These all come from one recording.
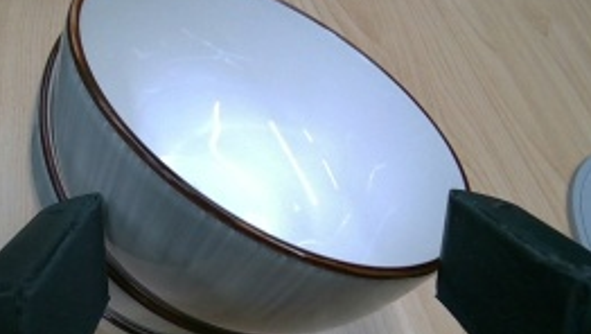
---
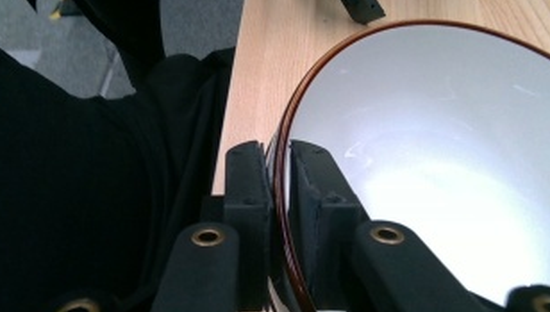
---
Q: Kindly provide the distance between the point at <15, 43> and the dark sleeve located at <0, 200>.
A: 139.8 cm.
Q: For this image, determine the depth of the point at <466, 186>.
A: 16.1 cm.
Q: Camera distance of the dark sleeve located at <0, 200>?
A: 20.4 cm.
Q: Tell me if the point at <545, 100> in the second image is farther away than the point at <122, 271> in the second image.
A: No.
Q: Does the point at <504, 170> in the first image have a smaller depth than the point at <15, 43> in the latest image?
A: Yes.
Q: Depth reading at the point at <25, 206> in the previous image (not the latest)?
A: 20.4 cm.
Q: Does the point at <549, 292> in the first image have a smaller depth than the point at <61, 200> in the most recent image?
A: Yes.
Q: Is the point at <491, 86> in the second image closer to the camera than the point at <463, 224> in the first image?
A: No.
